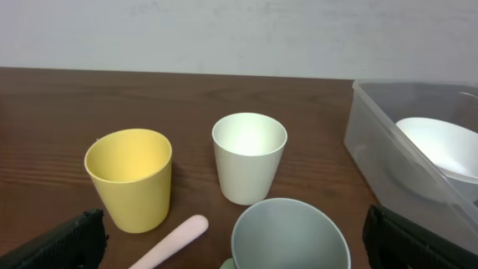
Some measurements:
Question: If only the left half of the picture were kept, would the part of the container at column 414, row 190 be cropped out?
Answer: Yes

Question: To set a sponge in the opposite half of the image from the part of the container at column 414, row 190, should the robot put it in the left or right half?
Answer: Left

